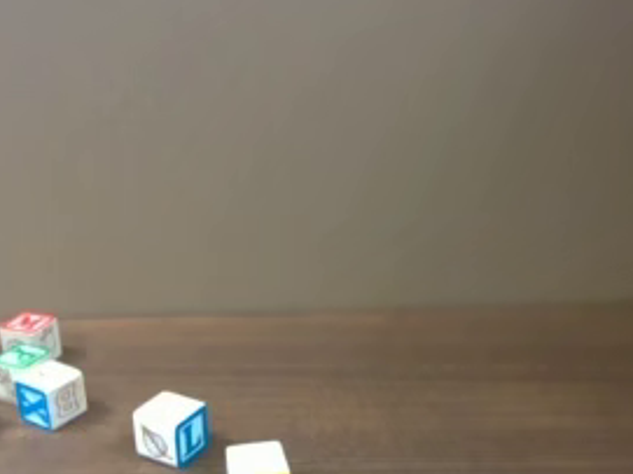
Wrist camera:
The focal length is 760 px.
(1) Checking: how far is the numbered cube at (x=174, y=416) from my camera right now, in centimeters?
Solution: 43.0 cm.
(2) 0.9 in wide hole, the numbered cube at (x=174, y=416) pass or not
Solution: No.
